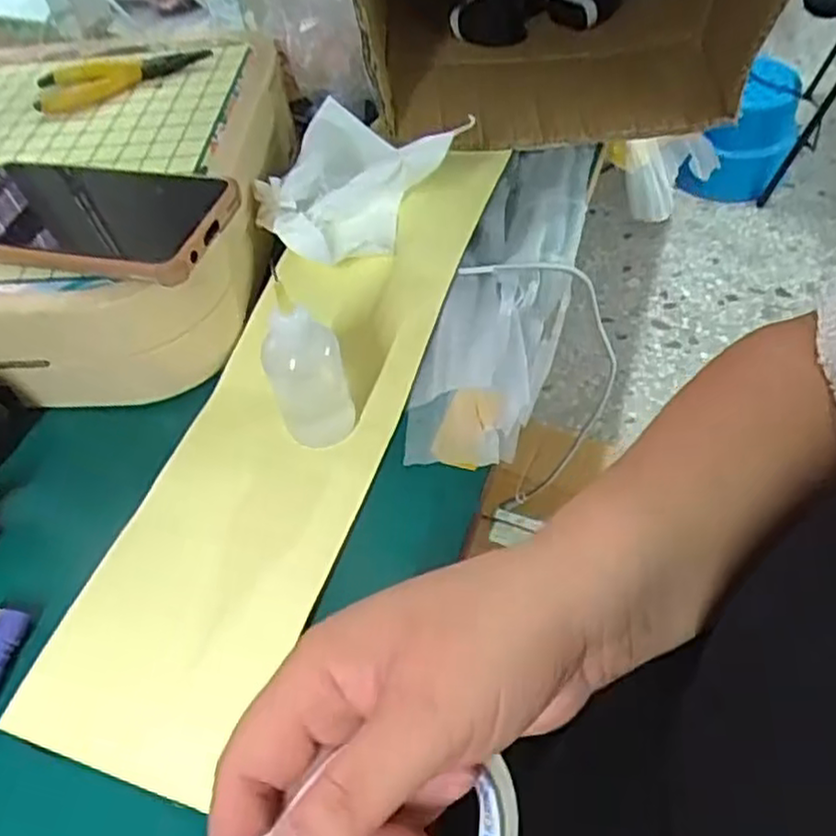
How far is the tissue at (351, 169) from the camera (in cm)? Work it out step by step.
Endpoints: (257, 223), (474, 118)
Actual span ≈ 15.1 cm
Span in the image = √((474 − 257)² + (223 − 118)²) = 241 px
Focal length ≈ 720 px
Distance = focal length × actual span / span in the image = 720 × 15.1 / 241 = 45.1 cm
